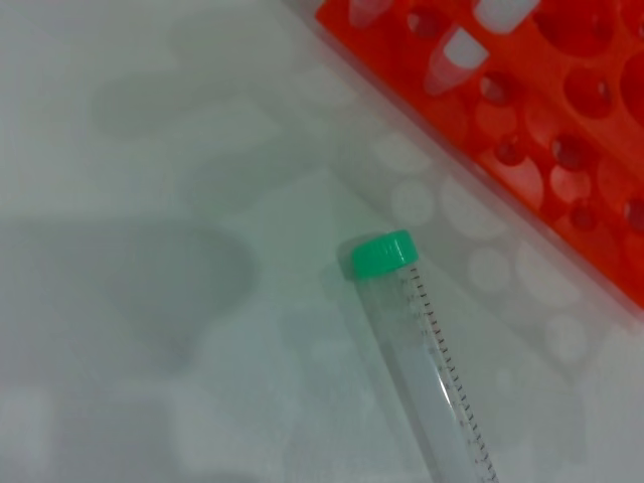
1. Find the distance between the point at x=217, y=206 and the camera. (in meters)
About 0.202 m
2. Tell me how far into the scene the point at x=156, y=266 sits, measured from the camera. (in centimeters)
About 19.3 cm
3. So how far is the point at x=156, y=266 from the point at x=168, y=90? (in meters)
About 0.061 m
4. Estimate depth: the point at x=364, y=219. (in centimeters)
About 21.4 cm
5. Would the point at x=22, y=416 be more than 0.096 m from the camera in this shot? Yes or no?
Yes
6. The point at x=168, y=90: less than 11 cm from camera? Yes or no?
No
